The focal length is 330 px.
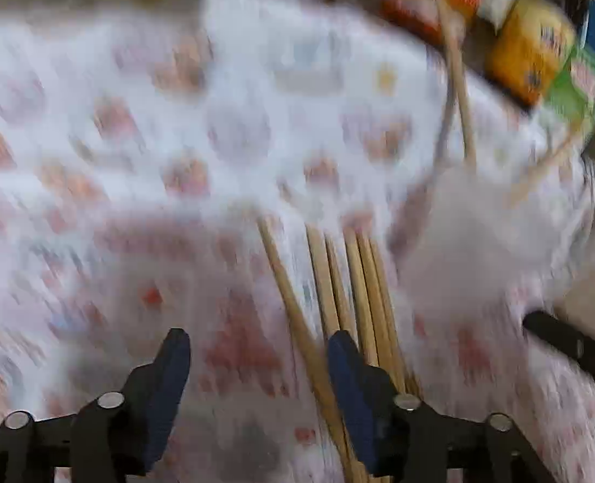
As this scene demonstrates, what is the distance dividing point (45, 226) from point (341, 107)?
19.3 centimetres

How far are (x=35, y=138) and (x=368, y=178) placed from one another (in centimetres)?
21.6

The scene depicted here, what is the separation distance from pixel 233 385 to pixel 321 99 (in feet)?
0.514

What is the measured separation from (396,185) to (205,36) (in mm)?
162

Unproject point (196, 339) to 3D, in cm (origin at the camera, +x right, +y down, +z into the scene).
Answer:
(-5.0, 4.9, 15.6)

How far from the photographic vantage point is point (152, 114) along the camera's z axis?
6.26 inches

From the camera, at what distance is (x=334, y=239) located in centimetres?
25.2

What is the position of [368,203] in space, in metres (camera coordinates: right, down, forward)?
(0.053, -0.028, 0.242)

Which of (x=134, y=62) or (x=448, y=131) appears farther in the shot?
(x=448, y=131)

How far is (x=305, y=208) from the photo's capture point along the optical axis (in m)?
0.234

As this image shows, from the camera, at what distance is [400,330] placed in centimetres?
21.2

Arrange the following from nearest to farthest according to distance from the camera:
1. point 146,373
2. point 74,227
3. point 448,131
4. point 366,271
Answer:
point 146,373
point 74,227
point 448,131
point 366,271

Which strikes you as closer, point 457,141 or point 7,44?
point 7,44

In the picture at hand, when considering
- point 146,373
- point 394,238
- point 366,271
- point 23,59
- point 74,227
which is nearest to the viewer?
point 146,373

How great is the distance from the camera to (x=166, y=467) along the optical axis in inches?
4.19

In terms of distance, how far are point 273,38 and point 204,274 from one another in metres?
0.135

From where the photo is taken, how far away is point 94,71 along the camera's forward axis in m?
0.130

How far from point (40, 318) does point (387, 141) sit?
225 millimetres

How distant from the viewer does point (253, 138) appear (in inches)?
7.32

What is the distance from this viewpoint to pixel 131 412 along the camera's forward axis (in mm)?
66

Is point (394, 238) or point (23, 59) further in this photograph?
point (394, 238)

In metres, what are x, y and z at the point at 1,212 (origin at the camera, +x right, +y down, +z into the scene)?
(-0.190, -0.021, 0.153)

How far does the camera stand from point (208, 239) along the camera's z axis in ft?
0.677
